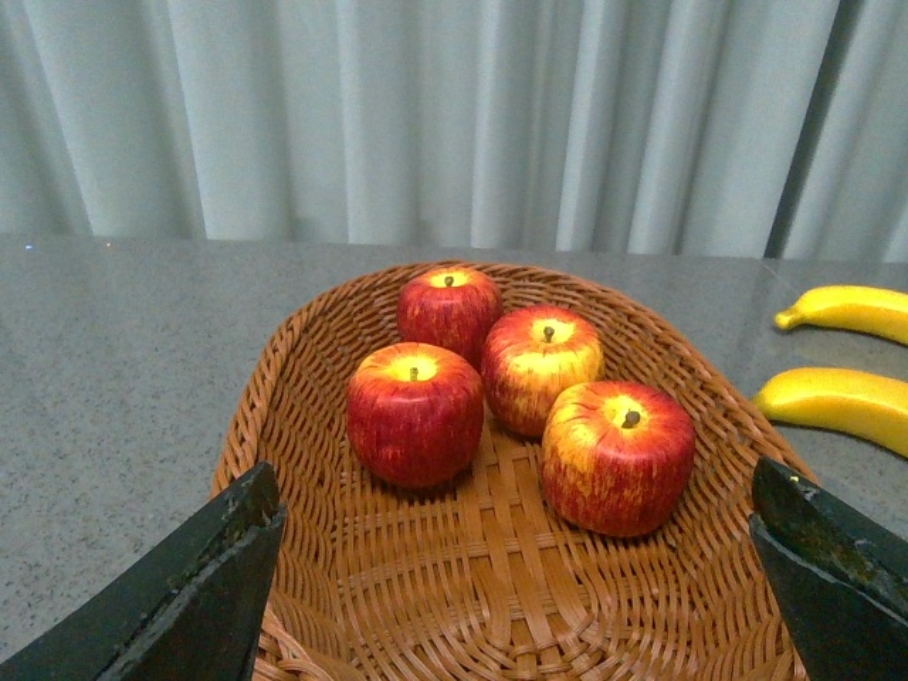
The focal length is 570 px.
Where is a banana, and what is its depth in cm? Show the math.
Position in the image: (853, 308)
Edge pixels: (841, 327), (846, 285)
Apparent span = √((846 - 841)² + (327 - 285)²) = 42 px
Real span ≈ 3.7 cm
Depth = focal length · real span / apparent span = 570 · 3.7 / 42 = 50.2 cm
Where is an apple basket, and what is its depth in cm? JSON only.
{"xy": [461, 580], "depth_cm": 24.9}
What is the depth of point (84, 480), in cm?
31.2
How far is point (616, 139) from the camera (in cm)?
62.2
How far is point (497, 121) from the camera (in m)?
0.59
